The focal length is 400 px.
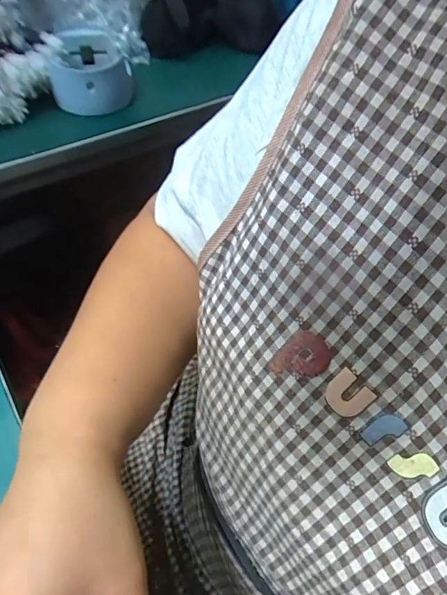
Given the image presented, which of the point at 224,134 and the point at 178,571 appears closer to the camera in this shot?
the point at 224,134

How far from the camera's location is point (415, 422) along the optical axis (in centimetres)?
17.1

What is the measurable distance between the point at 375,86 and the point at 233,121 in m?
0.10

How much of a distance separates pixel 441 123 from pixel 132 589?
0.24 m

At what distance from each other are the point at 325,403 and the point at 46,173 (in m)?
0.49

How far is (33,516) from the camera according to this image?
174 millimetres

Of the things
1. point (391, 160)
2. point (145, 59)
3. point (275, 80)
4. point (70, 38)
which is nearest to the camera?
point (391, 160)

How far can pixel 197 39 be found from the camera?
0.65 m

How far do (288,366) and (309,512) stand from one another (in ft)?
0.25

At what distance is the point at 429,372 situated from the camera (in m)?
0.17

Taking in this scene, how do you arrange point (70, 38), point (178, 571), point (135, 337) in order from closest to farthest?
point (135, 337), point (178, 571), point (70, 38)

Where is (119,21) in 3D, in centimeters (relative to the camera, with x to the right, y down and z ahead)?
(-15.3, -40.4, 58.4)

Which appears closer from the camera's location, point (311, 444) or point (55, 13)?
point (311, 444)

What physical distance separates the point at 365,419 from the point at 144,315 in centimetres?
15.6

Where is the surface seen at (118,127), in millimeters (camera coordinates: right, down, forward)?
(-141, -228, 534)

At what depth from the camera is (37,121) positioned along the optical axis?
540 mm

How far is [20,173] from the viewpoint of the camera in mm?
508

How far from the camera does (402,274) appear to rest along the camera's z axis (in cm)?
17.3

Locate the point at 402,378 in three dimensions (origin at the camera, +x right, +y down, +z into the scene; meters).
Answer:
(0.079, 0.036, 0.176)

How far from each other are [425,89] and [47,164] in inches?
18.66

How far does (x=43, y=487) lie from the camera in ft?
0.60

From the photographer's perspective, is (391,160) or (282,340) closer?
(391,160)

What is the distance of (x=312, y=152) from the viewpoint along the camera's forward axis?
0.635 feet
